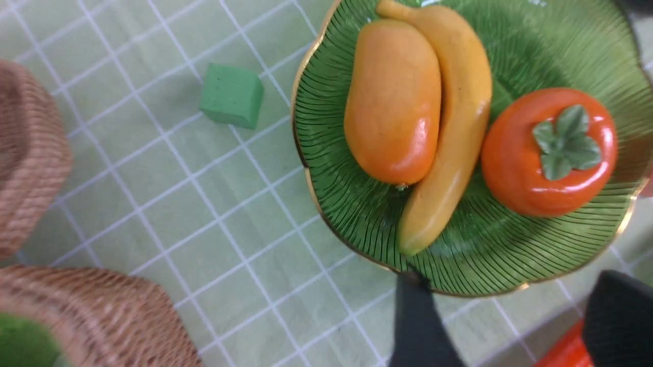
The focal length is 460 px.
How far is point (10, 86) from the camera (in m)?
0.303
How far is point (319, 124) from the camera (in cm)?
32.3
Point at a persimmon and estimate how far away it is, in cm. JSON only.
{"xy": [549, 144], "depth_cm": 27.1}
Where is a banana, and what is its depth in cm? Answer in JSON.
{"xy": [452, 37], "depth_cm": 30.0}
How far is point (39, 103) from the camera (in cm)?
29.4
